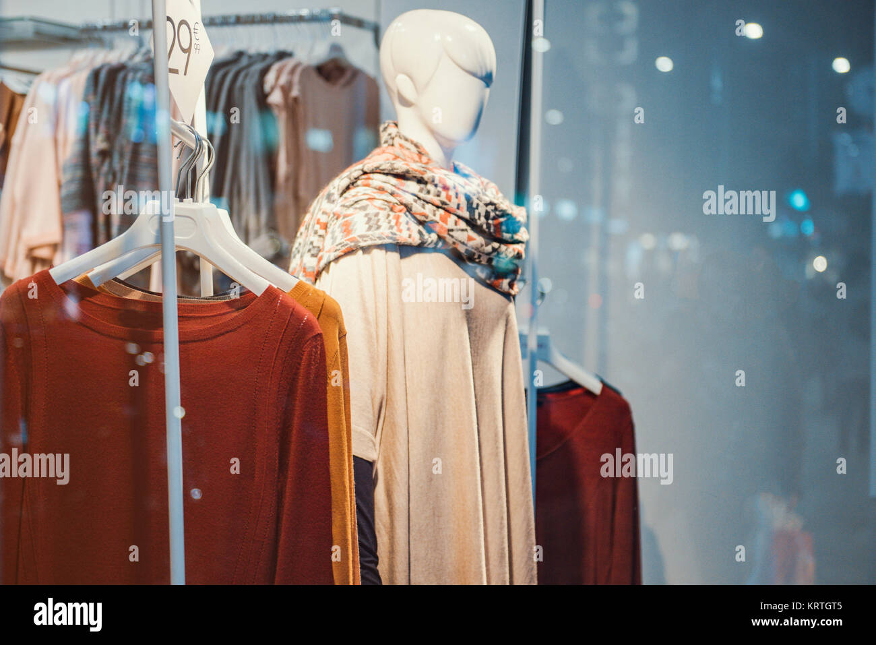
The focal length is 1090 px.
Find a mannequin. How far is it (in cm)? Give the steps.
Position in the image: (430, 334)
Endpoints: (408, 14), (447, 579)
Span in the image = √((447 - 408)² + (579 - 14)²) = 566 px
True span ≈ 100.4 cm
Distance from the camera = focal length × true span / span in the image = 1090 × 100.4 / 566 = 193.3 cm
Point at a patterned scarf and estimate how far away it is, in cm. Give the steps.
Position in the image: (414, 213)
Endpoints: (310, 205), (524, 224)
Span in the image = √((524 - 310)² + (224 - 205)²) = 215 px
True span ≈ 37.7 cm
Distance from the camera = focal length × true span / span in the image = 1090 × 37.7 / 215 = 191.1 cm
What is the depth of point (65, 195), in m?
2.067
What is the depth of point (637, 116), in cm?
209.4
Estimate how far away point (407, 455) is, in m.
1.907
